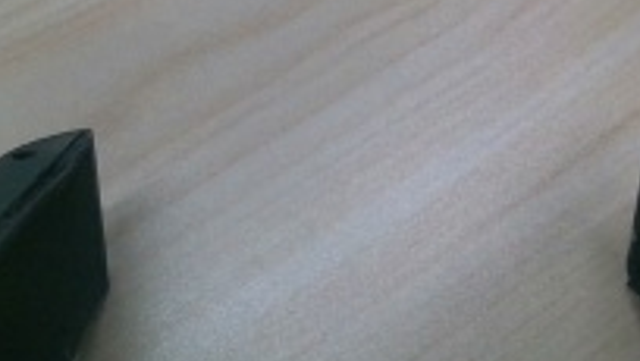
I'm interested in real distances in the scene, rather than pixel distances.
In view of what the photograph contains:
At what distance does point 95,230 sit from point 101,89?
4.0cm

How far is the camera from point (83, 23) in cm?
12.3

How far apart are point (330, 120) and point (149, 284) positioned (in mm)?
40

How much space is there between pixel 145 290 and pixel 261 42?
0.048 m

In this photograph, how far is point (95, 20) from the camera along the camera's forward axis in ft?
0.405

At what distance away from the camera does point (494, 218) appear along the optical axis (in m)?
0.109

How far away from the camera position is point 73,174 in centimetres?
8.0

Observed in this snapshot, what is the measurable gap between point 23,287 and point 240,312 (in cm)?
3.9

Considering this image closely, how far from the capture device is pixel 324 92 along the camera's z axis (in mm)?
118

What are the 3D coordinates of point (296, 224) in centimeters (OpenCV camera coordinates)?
(-0.4, 0.7, 10.8)

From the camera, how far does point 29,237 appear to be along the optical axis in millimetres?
70

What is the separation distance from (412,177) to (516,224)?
0.018 m

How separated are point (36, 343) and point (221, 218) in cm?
4.1

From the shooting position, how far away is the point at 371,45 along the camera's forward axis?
0.122 metres

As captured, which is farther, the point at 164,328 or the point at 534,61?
the point at 534,61

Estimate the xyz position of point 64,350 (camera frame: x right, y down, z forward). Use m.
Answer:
(-0.029, 0.019, 0.079)

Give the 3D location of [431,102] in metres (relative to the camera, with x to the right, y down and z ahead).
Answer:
(0.019, -0.014, 0.118)

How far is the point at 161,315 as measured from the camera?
0.102 meters

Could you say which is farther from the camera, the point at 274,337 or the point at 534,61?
the point at 534,61

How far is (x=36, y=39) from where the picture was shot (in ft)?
0.398
